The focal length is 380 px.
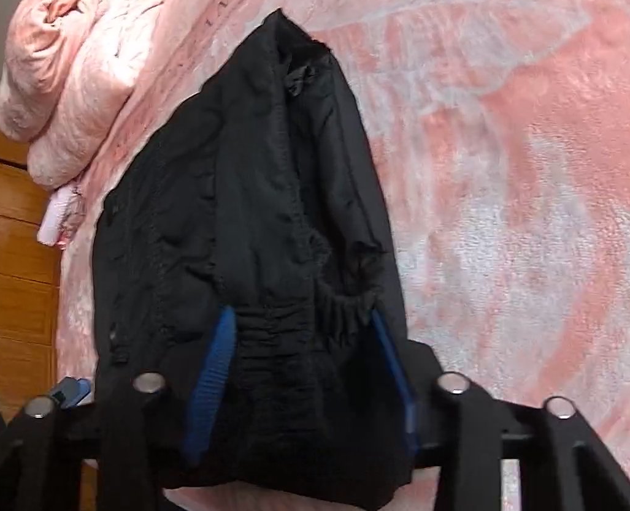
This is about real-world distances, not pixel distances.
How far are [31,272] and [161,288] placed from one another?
2347 millimetres

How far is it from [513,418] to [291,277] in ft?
0.27

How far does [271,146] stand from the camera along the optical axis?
0.14 metres

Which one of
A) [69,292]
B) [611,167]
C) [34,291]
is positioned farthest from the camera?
[34,291]

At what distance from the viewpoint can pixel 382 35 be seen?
0.19 m

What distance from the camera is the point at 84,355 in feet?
2.05

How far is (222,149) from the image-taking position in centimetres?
15.4

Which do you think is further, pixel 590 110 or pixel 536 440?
pixel 590 110

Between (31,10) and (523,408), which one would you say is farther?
(31,10)

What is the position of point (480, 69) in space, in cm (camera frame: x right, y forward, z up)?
(7.7, 14.6, 8.3)

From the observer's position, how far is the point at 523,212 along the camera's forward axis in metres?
0.13

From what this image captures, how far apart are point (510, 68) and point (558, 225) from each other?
73 millimetres

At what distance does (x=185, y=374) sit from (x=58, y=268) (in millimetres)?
2459

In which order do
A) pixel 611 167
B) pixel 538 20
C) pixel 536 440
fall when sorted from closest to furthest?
pixel 536 440, pixel 611 167, pixel 538 20

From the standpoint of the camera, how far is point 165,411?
2.86 inches

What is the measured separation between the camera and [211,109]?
0.549 feet

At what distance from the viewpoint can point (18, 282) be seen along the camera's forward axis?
173.4 centimetres

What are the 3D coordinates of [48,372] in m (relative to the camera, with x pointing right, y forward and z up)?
(-1.510, 1.691, -0.718)

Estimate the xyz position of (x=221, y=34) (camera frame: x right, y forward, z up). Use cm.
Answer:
(-10.8, 37.6, 25.7)

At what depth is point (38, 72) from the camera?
58.6 centimetres

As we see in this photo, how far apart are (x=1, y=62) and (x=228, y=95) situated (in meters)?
2.62

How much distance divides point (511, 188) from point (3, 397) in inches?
92.15

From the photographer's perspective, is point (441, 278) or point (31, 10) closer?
point (441, 278)
